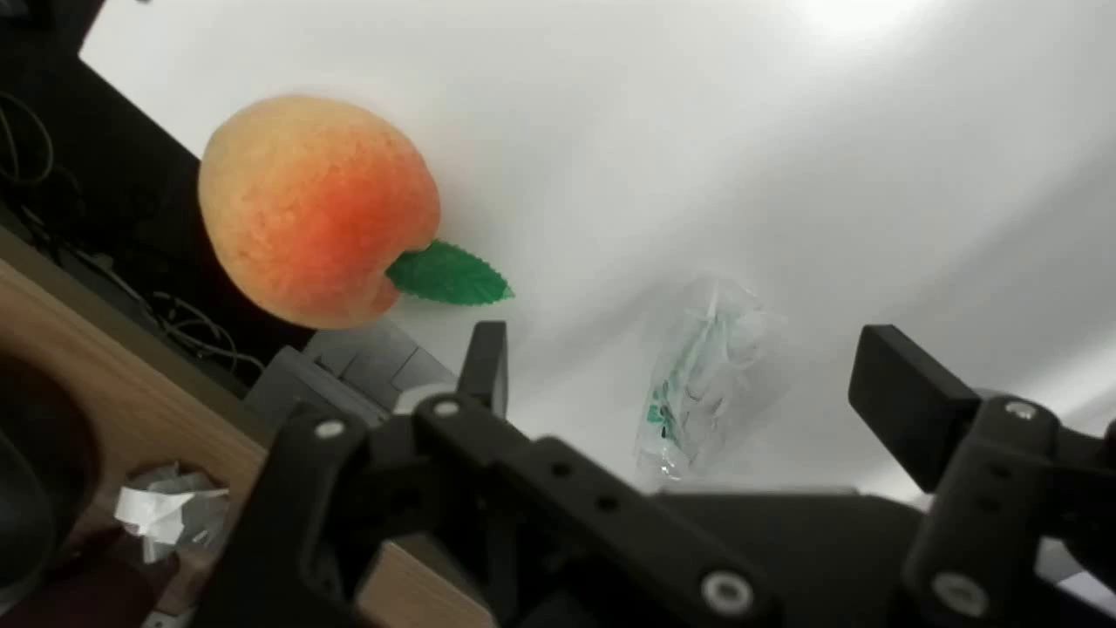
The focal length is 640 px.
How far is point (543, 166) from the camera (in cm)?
25.3
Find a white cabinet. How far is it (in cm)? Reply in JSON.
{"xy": [593, 148], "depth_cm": 24.8}
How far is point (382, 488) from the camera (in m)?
0.110
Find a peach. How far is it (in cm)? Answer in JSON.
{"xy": [318, 209], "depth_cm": 22.0}
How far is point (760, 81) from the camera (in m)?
0.231
